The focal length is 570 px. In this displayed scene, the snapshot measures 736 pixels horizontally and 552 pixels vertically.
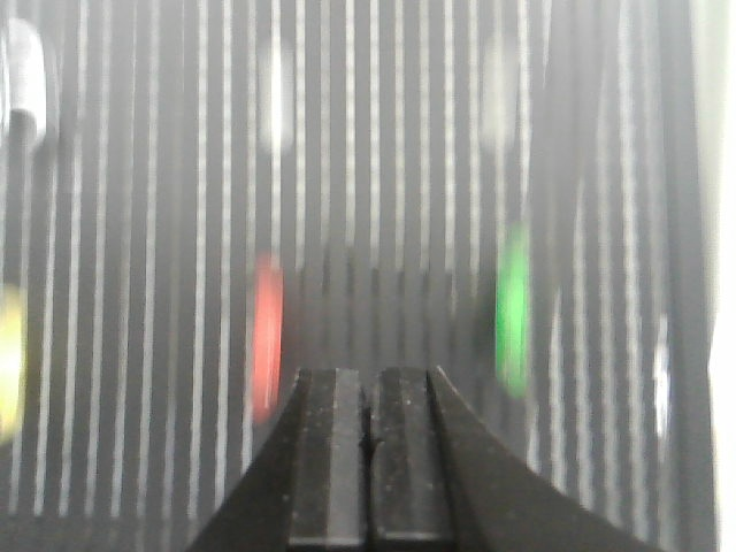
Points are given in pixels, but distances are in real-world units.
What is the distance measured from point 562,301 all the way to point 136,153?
29.0 cm

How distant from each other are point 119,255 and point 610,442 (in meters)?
0.332

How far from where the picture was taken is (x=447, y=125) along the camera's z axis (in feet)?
1.232

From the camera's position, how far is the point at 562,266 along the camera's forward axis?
36.6cm

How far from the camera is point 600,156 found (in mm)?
374

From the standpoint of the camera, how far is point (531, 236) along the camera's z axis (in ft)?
1.207

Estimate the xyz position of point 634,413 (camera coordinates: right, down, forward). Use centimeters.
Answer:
(16.7, 9.8, 35.9)

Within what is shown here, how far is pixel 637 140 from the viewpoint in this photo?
0.376 m

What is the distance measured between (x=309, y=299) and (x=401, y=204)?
86mm

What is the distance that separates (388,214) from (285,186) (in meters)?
0.069

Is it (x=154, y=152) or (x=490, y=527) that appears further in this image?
(x=154, y=152)

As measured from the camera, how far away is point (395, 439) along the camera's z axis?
0.296ft

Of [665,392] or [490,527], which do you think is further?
[665,392]

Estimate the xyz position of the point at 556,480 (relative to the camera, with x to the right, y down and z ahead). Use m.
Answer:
(0.115, 0.136, 0.350)

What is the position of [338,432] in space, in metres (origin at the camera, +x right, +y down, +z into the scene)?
(-0.004, 0.028, 0.090)

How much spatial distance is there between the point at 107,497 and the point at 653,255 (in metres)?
0.377

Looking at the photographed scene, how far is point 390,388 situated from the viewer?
0.346 feet

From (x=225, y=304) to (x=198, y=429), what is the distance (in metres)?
0.080

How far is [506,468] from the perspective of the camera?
7.6 cm

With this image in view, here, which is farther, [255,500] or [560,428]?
[560,428]

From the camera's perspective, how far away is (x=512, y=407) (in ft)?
1.174
